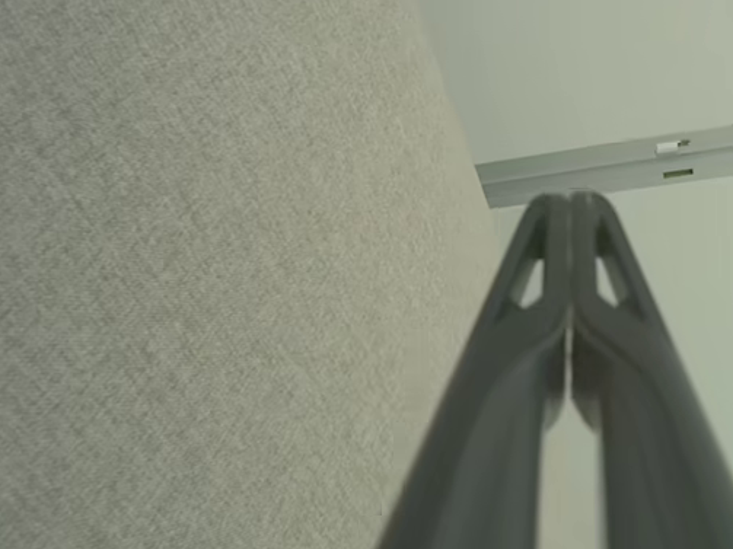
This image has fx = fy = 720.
At what distance from the camera does point (204, 494) appear?
(A) 408 mm
(B) 220 mm
(C) 118 mm
(D) 63 mm
(B) 220 mm
At what distance from the camera does point (274, 271) appear?
(A) 80 mm
(B) 46 mm
(C) 250 mm
(D) 142 mm
(C) 250 mm
At what distance from the camera does point (220, 399) appear?
(A) 119 mm
(B) 818 mm
(C) 226 mm
(D) 430 mm
(C) 226 mm
At what distance from the camera does point (220, 61) appear?
(A) 234 mm
(B) 165 mm
(A) 234 mm
At what distance from the camera does point (10, 519) appear?
(A) 106 mm
(B) 64 mm
(C) 39 mm
(D) 175 mm
(D) 175 mm
At what distance from the camera does point (24, 376) appear?
(A) 177 mm
(B) 353 mm
(A) 177 mm
how far apart point (24, 376) and point (397, 441)
(A) 342 mm
(B) 694 mm
(C) 1405 mm
(D) 169 mm
(D) 169 mm
What distance separates point (10, 519) from point (220, 61)?
(A) 34 mm
(B) 68 mm
(C) 135 mm
(C) 135 mm
